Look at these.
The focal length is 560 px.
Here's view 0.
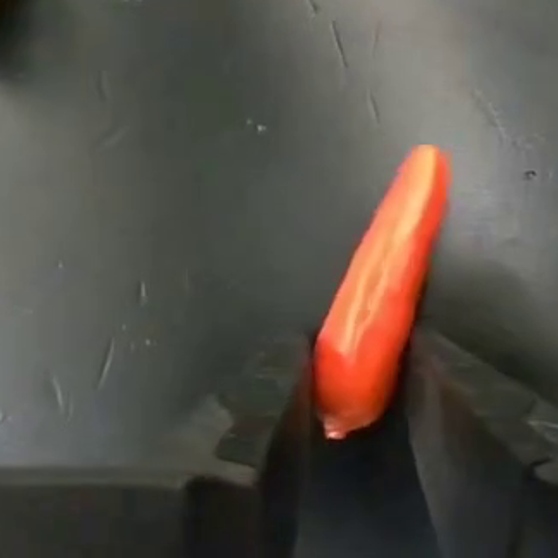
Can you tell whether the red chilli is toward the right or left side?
right
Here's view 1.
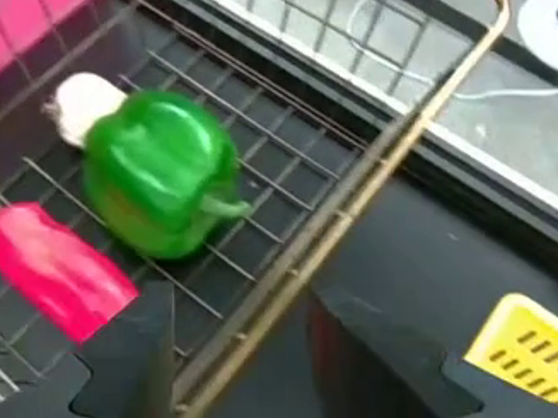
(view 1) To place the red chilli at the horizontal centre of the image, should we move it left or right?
right
